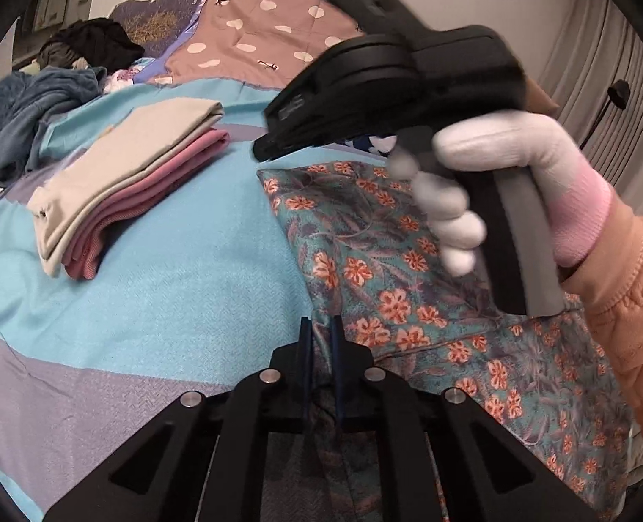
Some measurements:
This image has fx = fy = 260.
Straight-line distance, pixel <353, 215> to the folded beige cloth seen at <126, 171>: 19.0 cm.
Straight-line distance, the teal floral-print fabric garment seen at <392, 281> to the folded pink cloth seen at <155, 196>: 20.5 cm.
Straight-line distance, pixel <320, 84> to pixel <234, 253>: 10.7 cm.
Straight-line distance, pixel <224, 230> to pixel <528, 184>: 16.8 cm.
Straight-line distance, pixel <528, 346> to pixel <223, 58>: 93.8 cm.
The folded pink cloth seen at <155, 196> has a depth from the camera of 19.1 cm.
